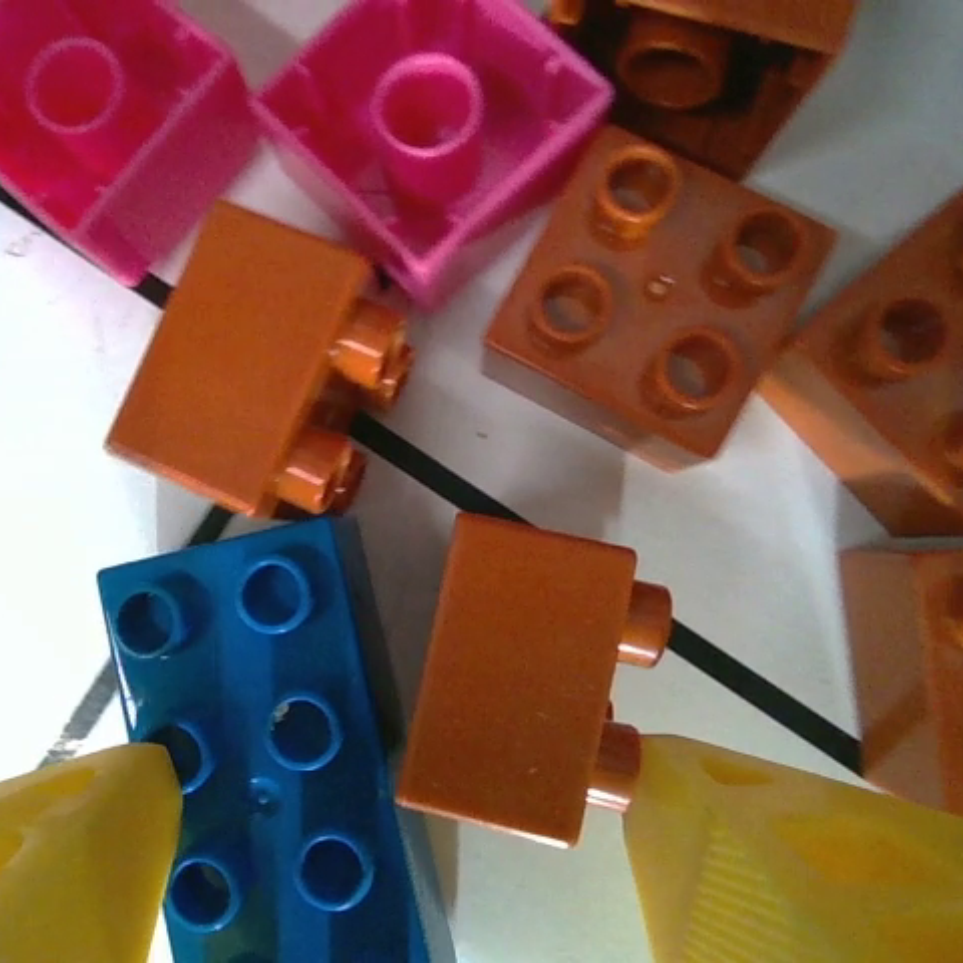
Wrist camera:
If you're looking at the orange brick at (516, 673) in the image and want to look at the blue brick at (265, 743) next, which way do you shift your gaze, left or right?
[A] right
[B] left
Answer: B
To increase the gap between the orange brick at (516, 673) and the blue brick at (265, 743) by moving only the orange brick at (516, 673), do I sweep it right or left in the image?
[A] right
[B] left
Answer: A
